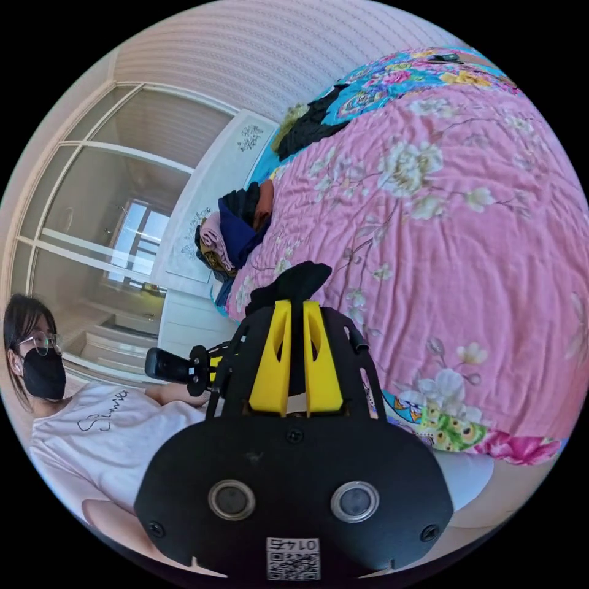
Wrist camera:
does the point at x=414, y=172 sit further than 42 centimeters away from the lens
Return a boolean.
False
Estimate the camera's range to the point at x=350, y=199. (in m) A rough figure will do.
Around 0.36 meters.
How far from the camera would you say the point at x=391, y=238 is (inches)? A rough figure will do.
Around 10 inches.
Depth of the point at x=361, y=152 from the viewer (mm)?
Around 345 millimeters.
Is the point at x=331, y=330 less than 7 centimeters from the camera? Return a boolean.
False
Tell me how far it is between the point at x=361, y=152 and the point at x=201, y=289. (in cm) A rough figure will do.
Around 129 centimeters.
